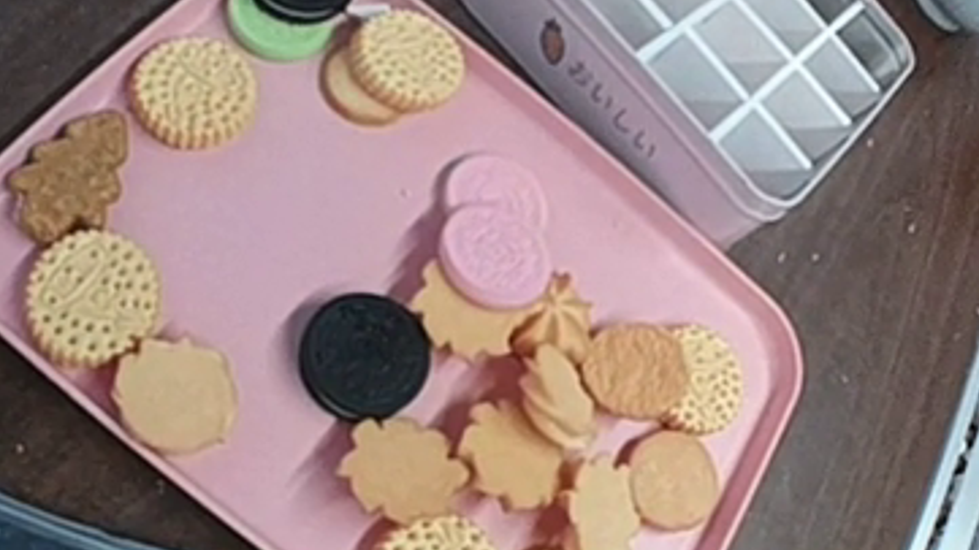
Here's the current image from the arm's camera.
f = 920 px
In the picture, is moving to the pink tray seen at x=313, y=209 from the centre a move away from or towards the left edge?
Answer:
towards
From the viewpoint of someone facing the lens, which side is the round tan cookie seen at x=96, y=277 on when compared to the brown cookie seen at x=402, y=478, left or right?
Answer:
right
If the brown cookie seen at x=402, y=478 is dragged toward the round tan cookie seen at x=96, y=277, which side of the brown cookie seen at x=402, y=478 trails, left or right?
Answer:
right
